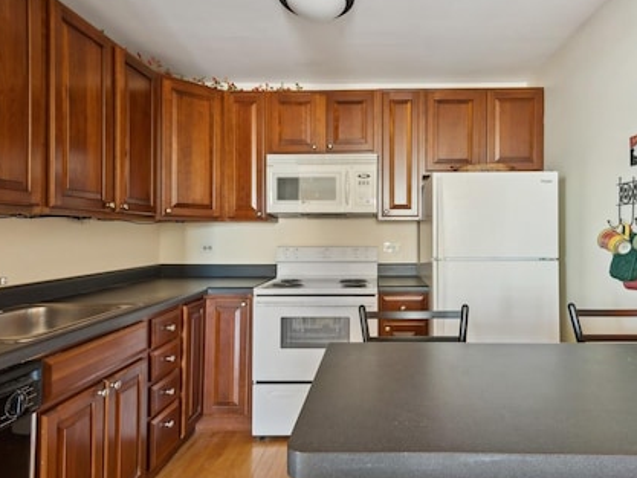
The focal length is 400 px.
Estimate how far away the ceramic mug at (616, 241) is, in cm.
187.5
